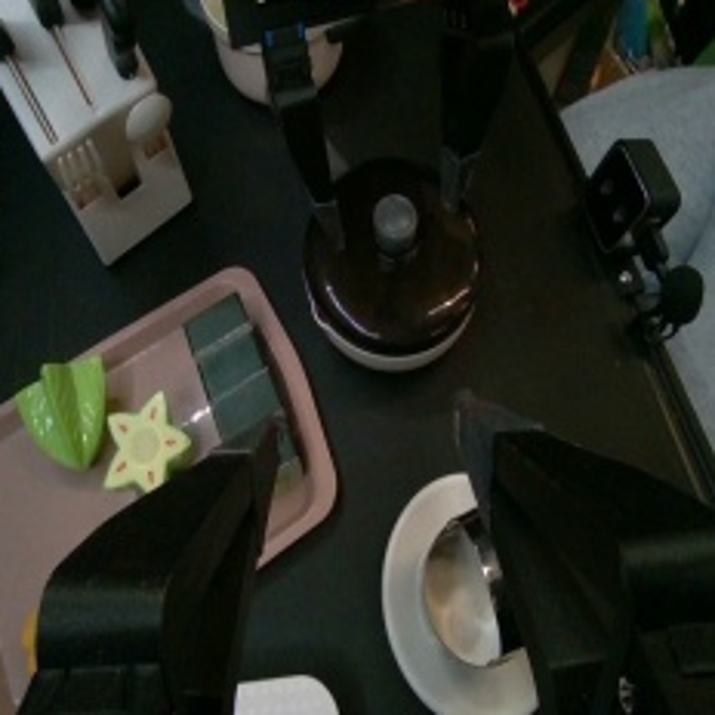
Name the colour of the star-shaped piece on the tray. The star-shaped piece is pale yellow-green with small red marks.
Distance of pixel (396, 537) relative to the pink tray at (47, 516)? roughly 21.3 centimetres
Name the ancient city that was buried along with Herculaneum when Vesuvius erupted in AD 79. The city was Pompeii.
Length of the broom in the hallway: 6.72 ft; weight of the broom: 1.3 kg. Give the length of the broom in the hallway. 6.72 ft
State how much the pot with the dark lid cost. Can't tell from the photo.
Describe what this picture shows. Black gripper jaws hover over a dark table holding a tray with toy-like fruit pieces, a lidded pot, a metal bowl on a plate and a utensil holder.
